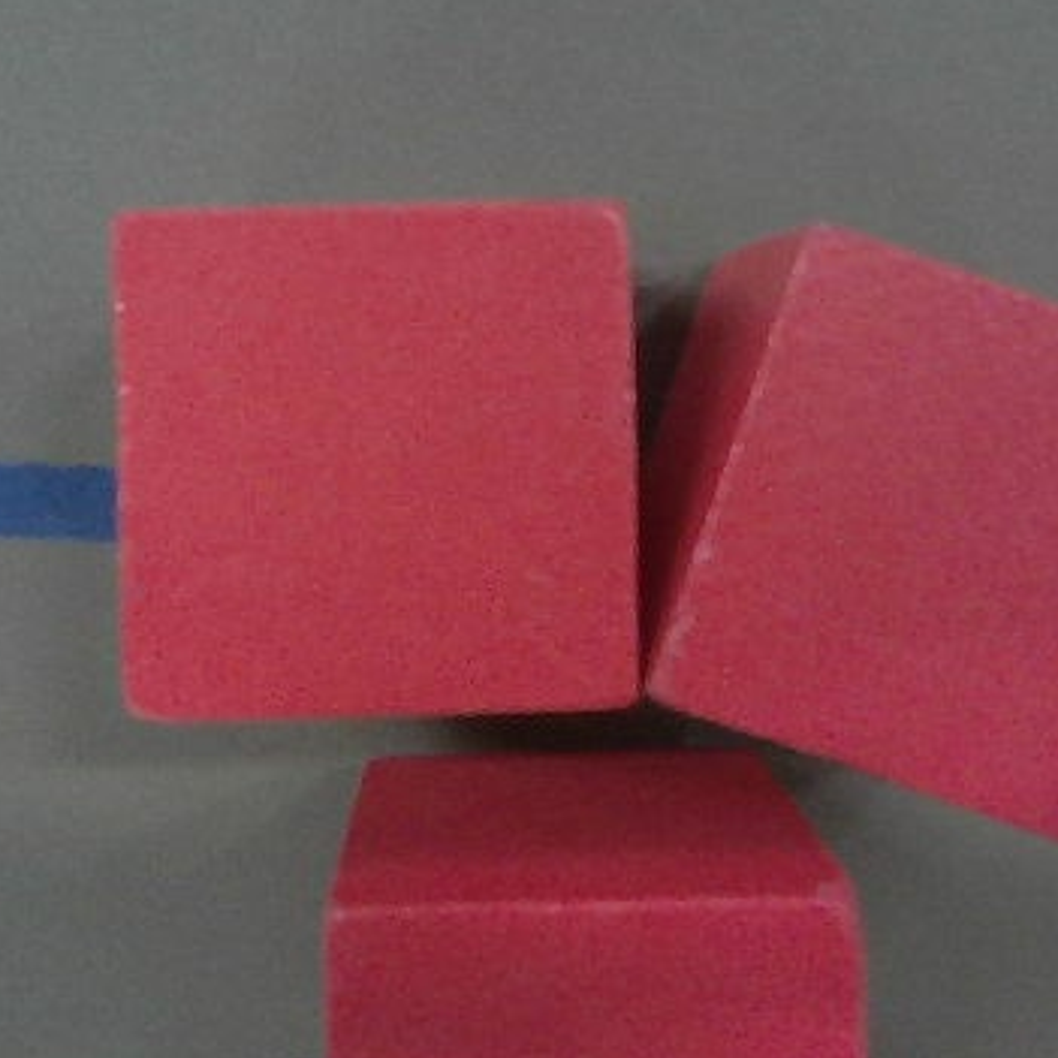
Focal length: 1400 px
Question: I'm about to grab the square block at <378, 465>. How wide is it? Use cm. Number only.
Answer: 5.0

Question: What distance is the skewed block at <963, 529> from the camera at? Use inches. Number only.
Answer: 5.5

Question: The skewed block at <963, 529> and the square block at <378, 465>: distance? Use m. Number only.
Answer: 0.059

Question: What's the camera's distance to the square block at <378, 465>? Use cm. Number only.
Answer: 13.7

